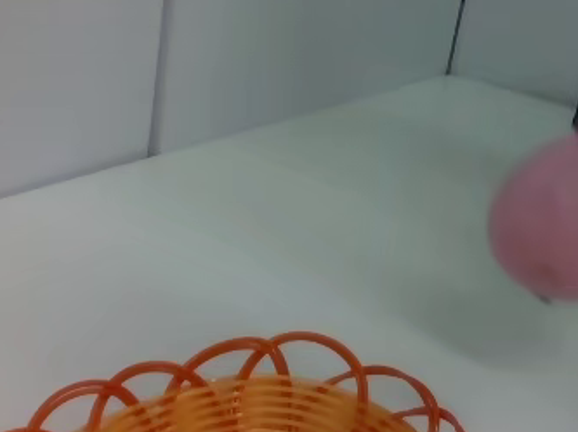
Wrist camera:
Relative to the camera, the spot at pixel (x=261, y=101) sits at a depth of 72.2 centimetres.
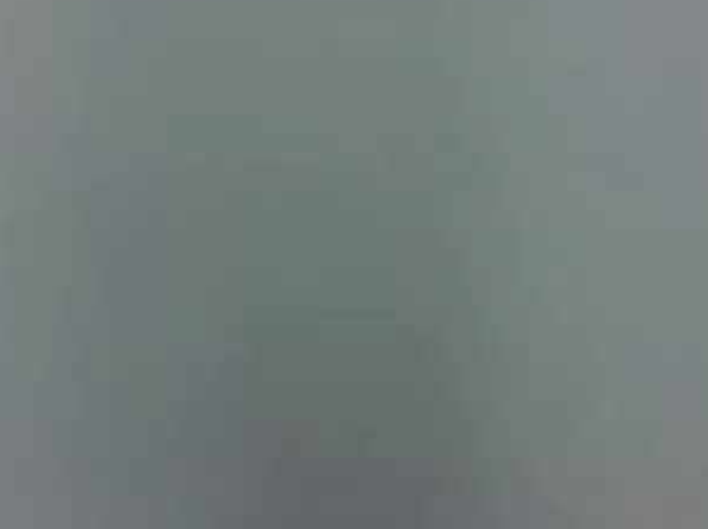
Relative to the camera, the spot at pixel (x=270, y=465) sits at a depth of 24.3 centimetres.
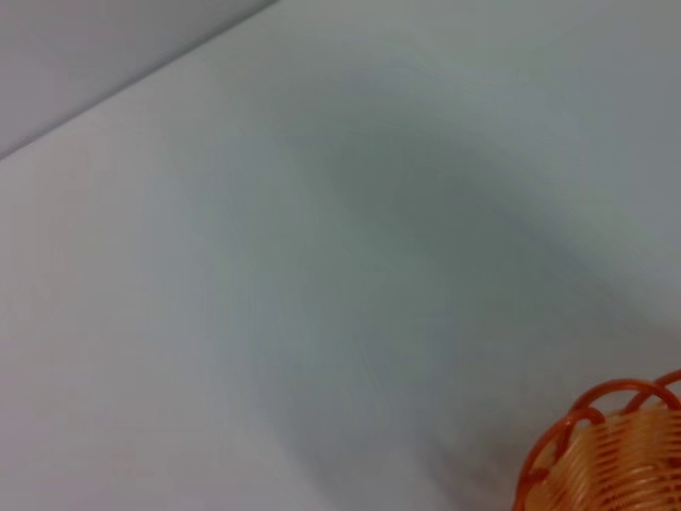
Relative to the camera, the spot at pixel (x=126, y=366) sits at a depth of 25.1 centimetres.
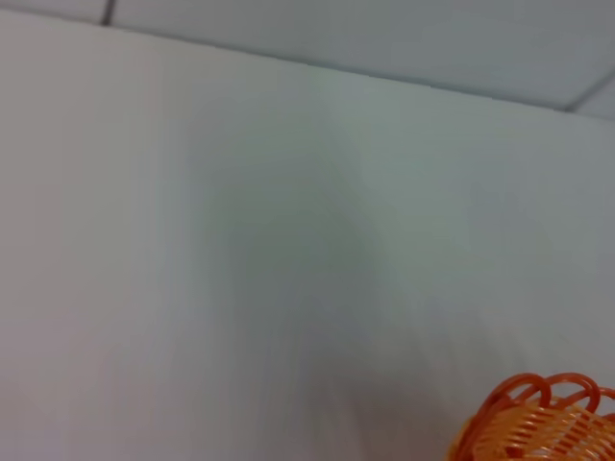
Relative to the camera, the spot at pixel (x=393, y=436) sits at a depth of 26.8 centimetres.
